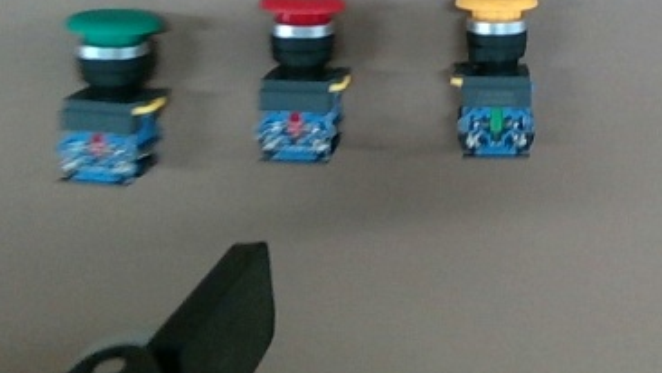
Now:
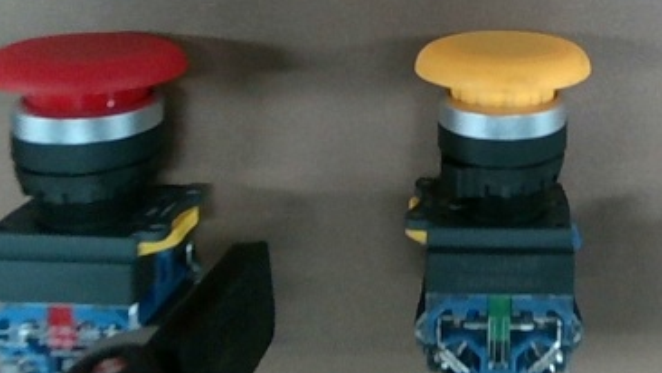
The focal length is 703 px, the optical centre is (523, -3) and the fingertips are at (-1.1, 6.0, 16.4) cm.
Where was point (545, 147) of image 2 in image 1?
[517, 38]
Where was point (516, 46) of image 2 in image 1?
out of view
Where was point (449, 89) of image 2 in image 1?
[471, 11]
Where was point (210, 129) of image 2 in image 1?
[351, 39]
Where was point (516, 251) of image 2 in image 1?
[504, 87]
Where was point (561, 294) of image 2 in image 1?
[525, 107]
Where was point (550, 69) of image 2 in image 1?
[519, 1]
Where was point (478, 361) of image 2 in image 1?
[487, 141]
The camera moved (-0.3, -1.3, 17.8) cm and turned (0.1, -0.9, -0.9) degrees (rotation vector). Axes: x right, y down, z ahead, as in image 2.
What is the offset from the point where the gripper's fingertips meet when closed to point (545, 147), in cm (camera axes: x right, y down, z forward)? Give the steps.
In image 1: (517, 38)
Lens distortion: small
With the camera's turn undone = (517, 38) rotated by (-0.1, 0.9, 0.9) degrees = (527, 39)
Parallax in y = 39 − 147 = -108 px
Pixels from centre = 39 − (-3) = 42 px
Depth = (focal length × move down − pixels from centre × move ahead) / parallax = (703 × (-1.3) − 42 × 17.8) / (-108) = (-913.9 − 747.6) / (-108) = -1661.5 / (-108) = 15.4 cm
Right of the camera = (x − centre x) × depth / focal length = (545 − 523) × 15.4 / 703 = 0.5 cm
Down from the camera = (y − centre y) × depth / focal length = (147 − (-3)) × 15.4 / 703 = 3.3 cm
From the fingertips = (right, down, depth) − fingertips = (0.5, 3.3, 15.4) − (-1.1, 6.0, 16.4) = (1.6, -2.7, -1.0) cm
Between the fingers? no
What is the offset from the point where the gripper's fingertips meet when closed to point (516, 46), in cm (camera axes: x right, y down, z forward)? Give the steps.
In image 1: out of view, so can't triangulate
Estimated depth ≈ 16.5 cm
Right of the camera = (x − centre x) × depth / focal length = (516 − 523) × 16.5 / 703 = -0.2 cm
Down from the camera = (y − centre y) × depth / focal length = (46 − (-3)) × 16.5 / 703 = 1.2 cm
From the fingertips = (right, down, depth) − fingertips = (-0.2, 1.2, 16.5) − (-1.1, 6.0, 16.4) = (0.9, -4.8, 0.1) cm
Between the fingers? no
